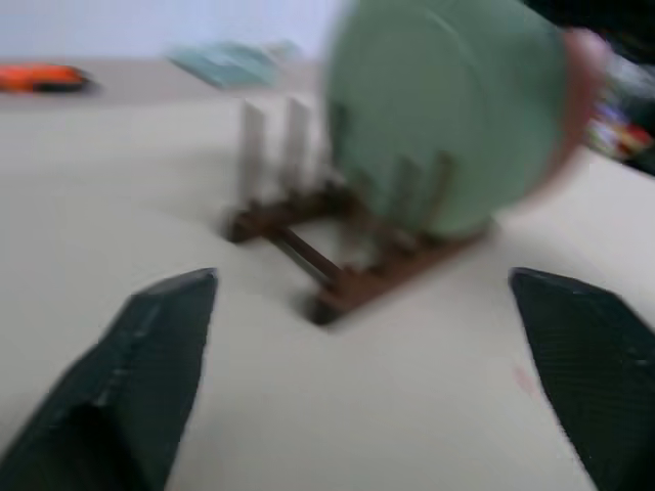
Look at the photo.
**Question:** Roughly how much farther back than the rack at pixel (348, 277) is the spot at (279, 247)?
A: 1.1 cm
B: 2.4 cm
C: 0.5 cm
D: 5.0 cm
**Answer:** D

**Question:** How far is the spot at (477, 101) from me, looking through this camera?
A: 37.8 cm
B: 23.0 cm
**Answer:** B

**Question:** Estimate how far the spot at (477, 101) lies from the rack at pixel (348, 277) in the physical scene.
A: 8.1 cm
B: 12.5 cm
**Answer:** B

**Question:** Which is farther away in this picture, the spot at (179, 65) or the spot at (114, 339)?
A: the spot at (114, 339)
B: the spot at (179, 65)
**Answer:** B

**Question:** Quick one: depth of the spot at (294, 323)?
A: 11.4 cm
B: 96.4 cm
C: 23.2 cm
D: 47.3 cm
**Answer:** C

